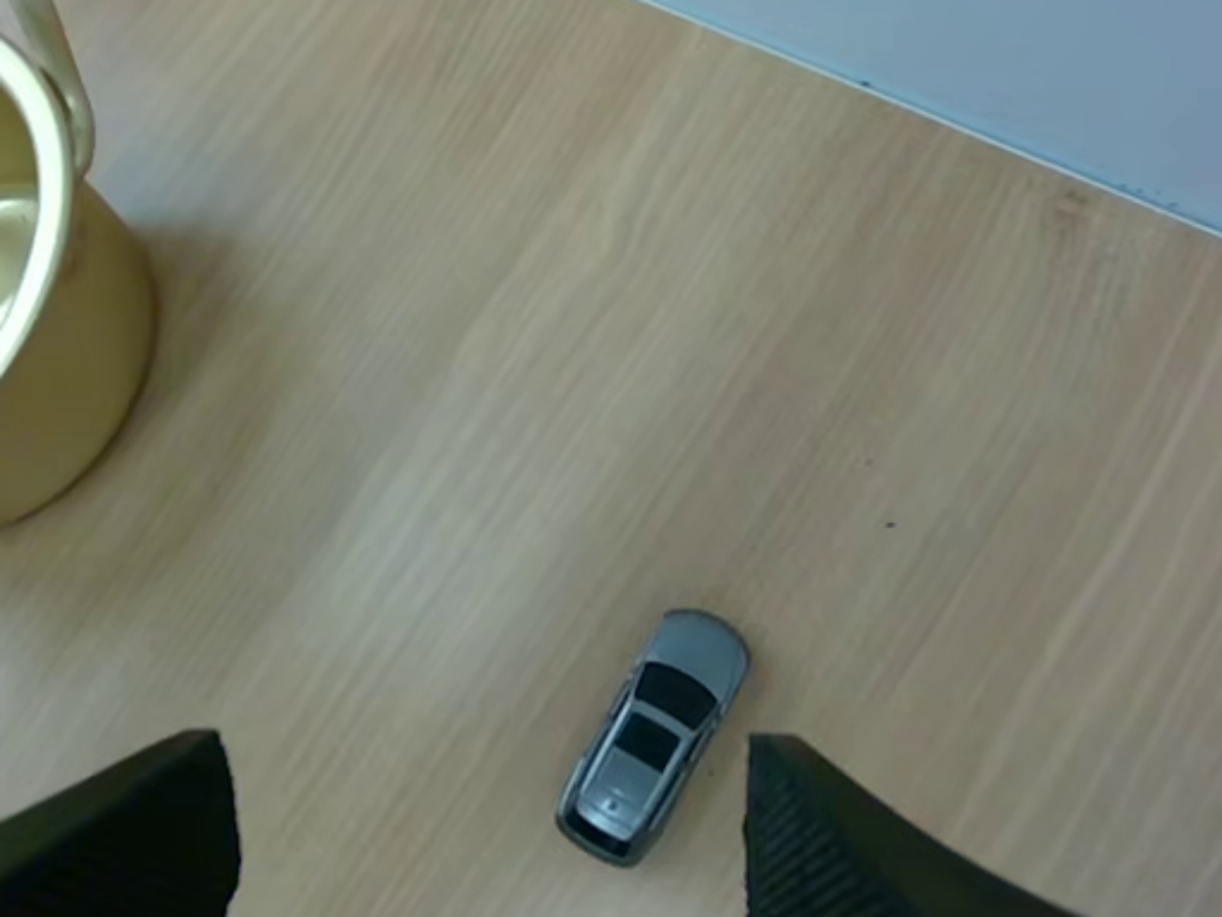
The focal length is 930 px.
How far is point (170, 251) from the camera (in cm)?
31.9
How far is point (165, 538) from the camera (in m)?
0.29
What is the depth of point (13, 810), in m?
0.28
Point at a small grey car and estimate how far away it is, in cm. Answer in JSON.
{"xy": [669, 710], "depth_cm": 22.9}
